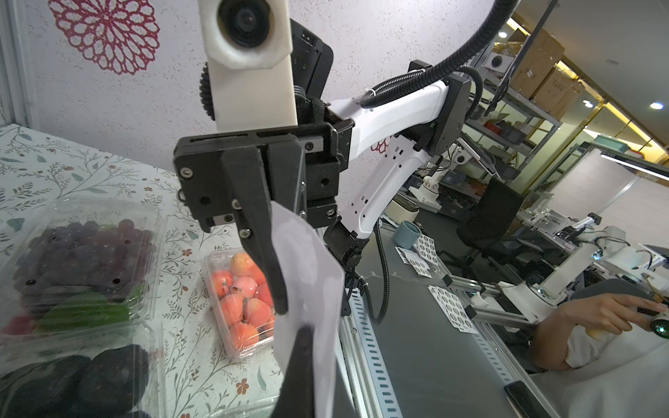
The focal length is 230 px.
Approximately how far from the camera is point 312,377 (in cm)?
6.2

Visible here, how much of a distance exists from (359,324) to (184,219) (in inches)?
17.05

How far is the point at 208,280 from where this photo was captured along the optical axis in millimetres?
396

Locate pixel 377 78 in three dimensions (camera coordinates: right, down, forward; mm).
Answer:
(160, -326, 635)

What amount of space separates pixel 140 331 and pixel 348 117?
1.057ft

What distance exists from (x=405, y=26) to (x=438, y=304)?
0.698m

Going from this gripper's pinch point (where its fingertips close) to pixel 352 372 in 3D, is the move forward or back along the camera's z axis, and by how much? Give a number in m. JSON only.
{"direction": "back", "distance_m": 0.026}

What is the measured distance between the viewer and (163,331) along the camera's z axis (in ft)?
1.097

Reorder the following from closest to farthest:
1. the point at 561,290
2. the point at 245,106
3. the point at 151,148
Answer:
the point at 245,106 → the point at 151,148 → the point at 561,290

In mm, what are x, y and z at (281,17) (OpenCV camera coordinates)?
(-15, -71, 93)

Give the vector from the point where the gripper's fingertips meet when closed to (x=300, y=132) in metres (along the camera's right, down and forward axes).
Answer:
(-0.011, -0.094, 0.053)

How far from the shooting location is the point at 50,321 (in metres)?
0.240

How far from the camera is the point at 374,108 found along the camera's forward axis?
260 mm

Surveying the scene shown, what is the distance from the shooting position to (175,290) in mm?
386

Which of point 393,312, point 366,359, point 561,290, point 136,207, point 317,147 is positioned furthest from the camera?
point 561,290

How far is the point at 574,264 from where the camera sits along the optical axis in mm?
759

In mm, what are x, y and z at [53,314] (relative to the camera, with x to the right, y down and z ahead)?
(-275, 105, 242)

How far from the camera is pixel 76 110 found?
58.1cm

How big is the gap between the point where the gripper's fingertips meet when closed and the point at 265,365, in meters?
0.321

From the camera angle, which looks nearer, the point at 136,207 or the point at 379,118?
the point at 379,118

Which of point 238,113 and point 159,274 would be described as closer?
point 238,113

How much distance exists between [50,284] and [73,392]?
11.3 cm

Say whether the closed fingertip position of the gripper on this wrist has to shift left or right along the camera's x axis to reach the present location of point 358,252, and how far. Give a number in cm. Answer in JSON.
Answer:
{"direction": "right", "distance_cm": 8.1}

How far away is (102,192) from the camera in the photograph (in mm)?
480

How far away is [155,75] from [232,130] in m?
0.606

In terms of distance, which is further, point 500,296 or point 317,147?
point 500,296
